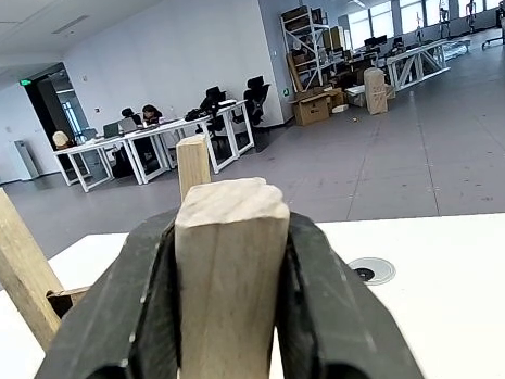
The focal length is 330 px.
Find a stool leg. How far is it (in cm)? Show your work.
Pixel: (224, 273)
Opposite edges: (179, 307), (275, 307)
Apparent size = 275 - 179 = 96 px
Real size ≈ 2.2 cm
Distance from the camera = focal length × real size / apparent size = 330 × 2.2 / 96 = 7.6 cm
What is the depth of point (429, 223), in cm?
46.3
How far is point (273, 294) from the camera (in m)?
0.074
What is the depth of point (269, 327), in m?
0.076
